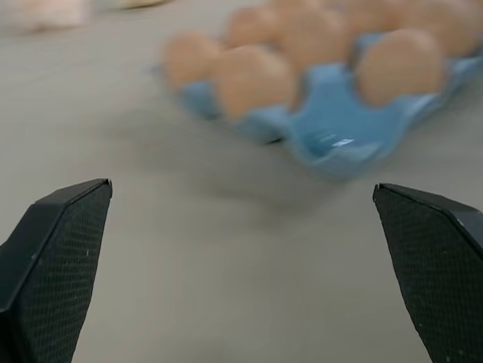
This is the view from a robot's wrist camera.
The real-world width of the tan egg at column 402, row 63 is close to 43 mm.
